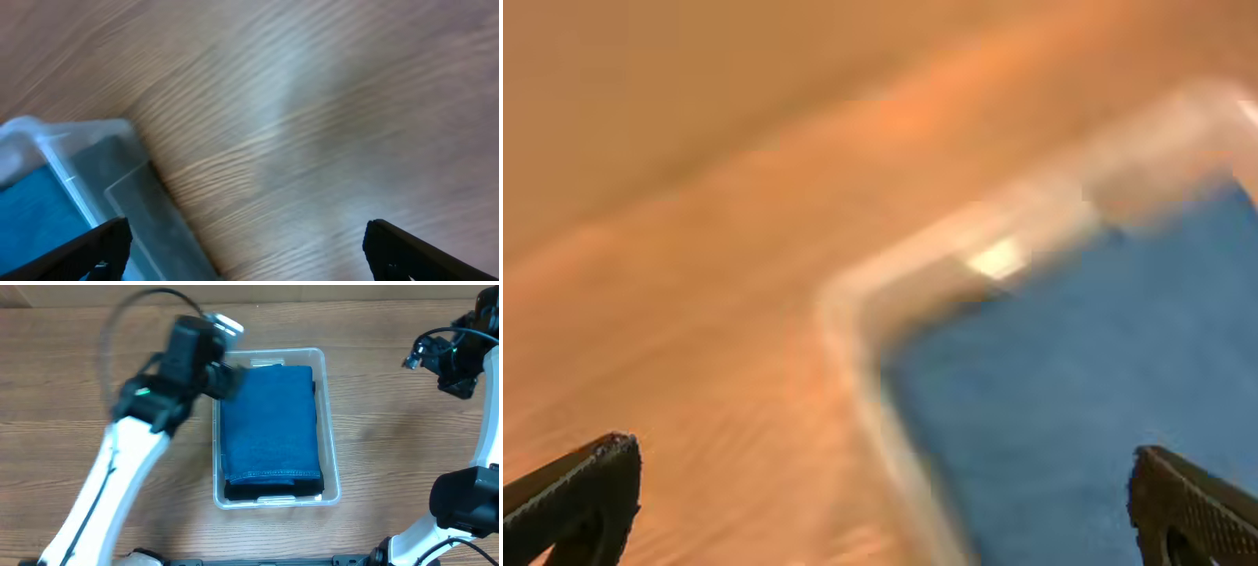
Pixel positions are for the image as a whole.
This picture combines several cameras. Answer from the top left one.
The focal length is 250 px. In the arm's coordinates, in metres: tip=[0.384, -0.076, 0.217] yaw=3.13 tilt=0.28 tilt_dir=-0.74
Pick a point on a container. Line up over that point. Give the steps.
Container: at (148, 211)
Where the gripper would land: (287, 124)
Offset right in the picture ≈ -0.167 m
Offset up in the picture ≈ -0.109 m
Picture right, in the arm's axes = (cos(yaw), sin(yaw)) = (cos(3.13), sin(3.13)) = (-1.000, 0.012)
Picture up, in the arm's axes = (-sin(yaw), cos(yaw)) = (-0.012, -1.000)
Move = offset right × picture right + offset up × picture up = -0.167 × (-1.000, 0.012) + (-0.109) × (-0.012, -1.000) = (0.168, 0.107) m
Target = tip + move = (0.384, -0.076) + (0.168, 0.107) = (0.552, 0.031) m
Distance to move = √(0.168² + 0.107²) = 0.199 m
Lined up already (within 0.02 m)? 0.199 ≥ 0.02, so no
